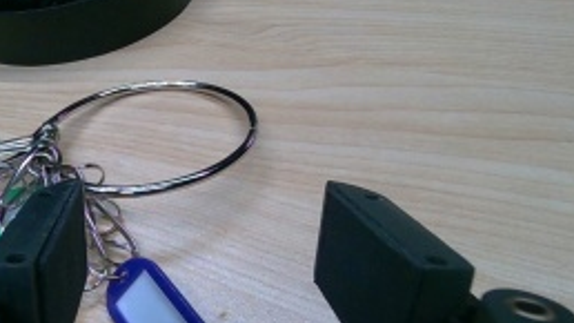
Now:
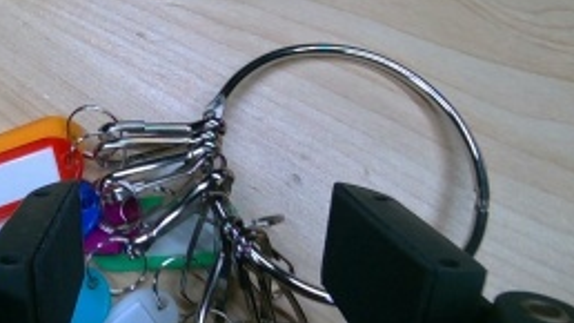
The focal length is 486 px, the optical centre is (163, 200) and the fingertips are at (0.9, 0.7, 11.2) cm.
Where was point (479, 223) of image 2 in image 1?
[249, 135]
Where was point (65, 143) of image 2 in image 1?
out of view
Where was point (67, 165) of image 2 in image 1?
out of view
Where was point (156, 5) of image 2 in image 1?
[23, 94]
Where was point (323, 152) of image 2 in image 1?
[144, 142]
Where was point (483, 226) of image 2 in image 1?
[253, 135]
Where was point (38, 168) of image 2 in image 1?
out of view
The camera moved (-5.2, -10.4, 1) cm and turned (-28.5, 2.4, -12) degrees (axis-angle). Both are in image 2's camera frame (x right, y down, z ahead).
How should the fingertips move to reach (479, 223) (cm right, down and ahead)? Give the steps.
In image 1: (249, 135)
Lens distortion: small
Corrected for the turn = (249, 135) rotated by (28.5, -2.4, 12) degrees = (287, -127)
Shift in y = -127 − 223 = -350 px
Pixels from centre = -127 − 200 = -327 px
Depth = (focal length × move down − pixels from centre × move ahead) ÷ shift = (486 × (-10.4) − (-327) × 1) ÷ (-350) = (-5054.4 − (-327)) ÷ (-350) = -4727.4 ÷ (-350) = 13.5 cm
Right of the camera = (x − centre x) × depth ÷ focal length = (479 − 163) × 13.5 ÷ 486 = 8.8 cm
Down from the camera = (y − centre y) × depth ÷ focal length = (223 − 200) × 13.5 ÷ 486 = 0.6 cm
From the fingertips = (right, down, depth) − fingertips = (8.8, 0.6, 13.5) − (0.9, 0.7, 11.2) = (7.9, -0.1, 2.3) cm
Would closing now pinch that exact spot? no
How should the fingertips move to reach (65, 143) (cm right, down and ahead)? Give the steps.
In image 1: out of view, so can't triangulate
Estimated depth ≈ 14.8 cm
Right of the camera = (x − centre x) × depth ÷ focal length = (65 − 163) × 14.8 ÷ 486 = -3.0 cm
Down from the camera = (y − centre y) × depth ÷ focal length = (143 − 200) × 14.8 ÷ 486 = -1.7 cm
From the fingertips = (right, down, depth) − fingertips = (-3.0, -1.7, 14.8) − (0.9, 0.7, 11.2) = (-3.9, -2.4, 3.6) cm
Would closing now pinch that exact spot? no
